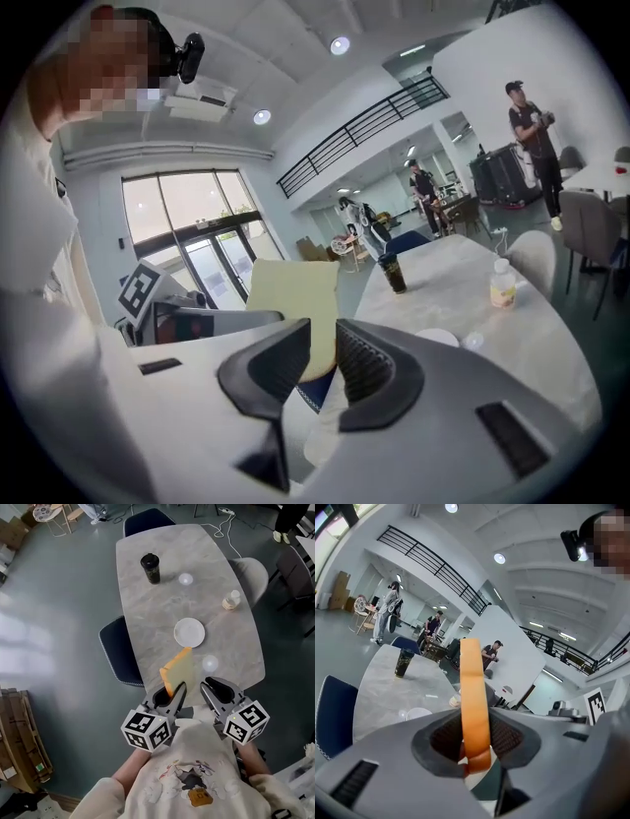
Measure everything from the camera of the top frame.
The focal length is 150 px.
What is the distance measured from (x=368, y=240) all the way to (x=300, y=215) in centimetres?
337.7

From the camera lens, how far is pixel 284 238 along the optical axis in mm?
4515

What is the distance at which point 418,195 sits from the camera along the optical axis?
235.6cm

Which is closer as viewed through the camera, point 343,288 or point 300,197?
point 343,288

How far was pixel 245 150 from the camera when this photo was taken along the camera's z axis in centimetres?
385.4

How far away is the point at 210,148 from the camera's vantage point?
9.585ft

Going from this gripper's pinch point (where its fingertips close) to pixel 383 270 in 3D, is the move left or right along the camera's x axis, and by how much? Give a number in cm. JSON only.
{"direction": "right", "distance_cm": 28.7}

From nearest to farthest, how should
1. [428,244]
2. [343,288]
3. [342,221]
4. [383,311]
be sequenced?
[383,311] < [428,244] < [343,288] < [342,221]

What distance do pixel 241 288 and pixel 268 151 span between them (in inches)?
181.14

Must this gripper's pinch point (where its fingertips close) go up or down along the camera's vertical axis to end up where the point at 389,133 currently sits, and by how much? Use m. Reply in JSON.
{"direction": "up", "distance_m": 2.960}

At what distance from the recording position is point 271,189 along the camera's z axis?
475.6cm

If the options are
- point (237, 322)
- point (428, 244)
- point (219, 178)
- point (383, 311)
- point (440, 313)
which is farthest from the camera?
point (219, 178)

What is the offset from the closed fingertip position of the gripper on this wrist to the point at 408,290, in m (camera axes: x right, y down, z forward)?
(0.406, 0.135, 0.482)

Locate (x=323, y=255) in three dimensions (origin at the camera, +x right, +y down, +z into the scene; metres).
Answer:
(0.161, 0.255, 5.353)

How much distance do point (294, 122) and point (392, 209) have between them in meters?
4.86

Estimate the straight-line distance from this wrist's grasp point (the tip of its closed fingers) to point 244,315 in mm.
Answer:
63

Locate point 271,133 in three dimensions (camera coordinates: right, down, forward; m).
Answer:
(-1.591, -3.919, 4.204)

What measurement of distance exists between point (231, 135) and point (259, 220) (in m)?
2.88

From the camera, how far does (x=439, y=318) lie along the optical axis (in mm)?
370

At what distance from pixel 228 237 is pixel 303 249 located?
2.30m

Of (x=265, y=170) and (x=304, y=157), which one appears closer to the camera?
(x=304, y=157)

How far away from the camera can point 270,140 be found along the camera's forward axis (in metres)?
4.51

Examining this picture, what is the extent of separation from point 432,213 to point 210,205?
16.643 ft

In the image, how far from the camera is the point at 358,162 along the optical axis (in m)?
3.66

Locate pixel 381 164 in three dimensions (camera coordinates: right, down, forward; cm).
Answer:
(201.9, -270.3, 424.1)

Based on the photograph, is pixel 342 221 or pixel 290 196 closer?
pixel 290 196

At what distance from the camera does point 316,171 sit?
169.96 inches
